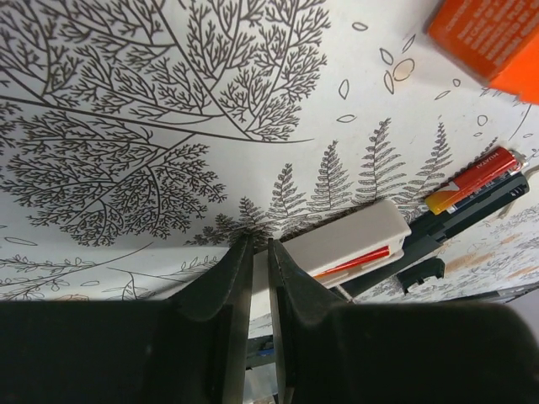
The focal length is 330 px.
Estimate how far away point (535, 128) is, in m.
0.153
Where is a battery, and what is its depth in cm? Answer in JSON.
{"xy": [500, 162], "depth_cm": 15.3}
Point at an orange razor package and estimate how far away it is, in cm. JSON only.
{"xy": [491, 35], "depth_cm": 7.5}
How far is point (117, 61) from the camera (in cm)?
7.1
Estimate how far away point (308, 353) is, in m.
0.050
